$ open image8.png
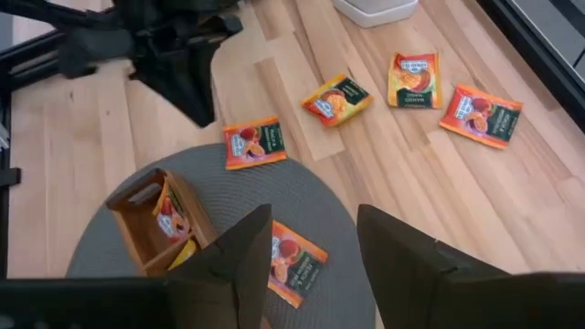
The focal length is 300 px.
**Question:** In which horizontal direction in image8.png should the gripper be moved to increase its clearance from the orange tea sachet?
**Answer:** left

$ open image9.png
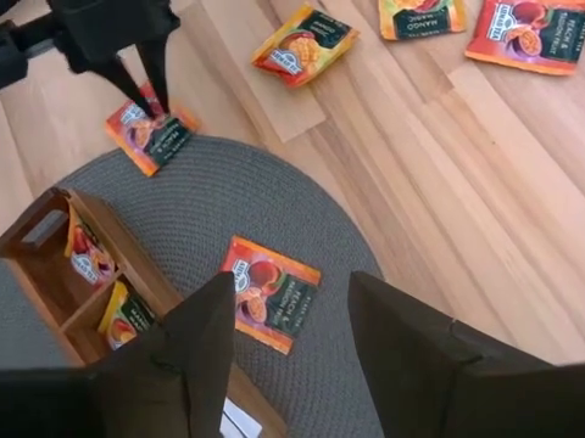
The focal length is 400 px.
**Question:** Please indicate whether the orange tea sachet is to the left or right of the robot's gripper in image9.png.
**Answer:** right

